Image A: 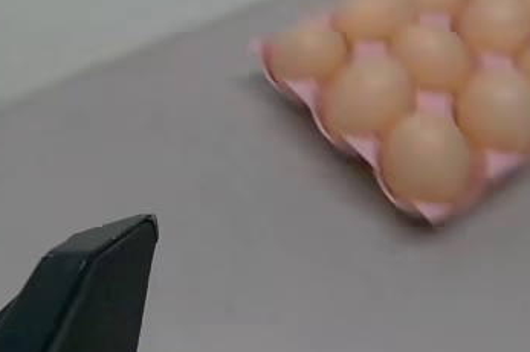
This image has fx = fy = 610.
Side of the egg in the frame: right.
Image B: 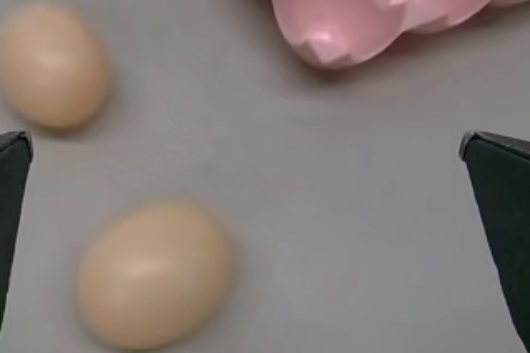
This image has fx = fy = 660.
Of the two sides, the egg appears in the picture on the left.
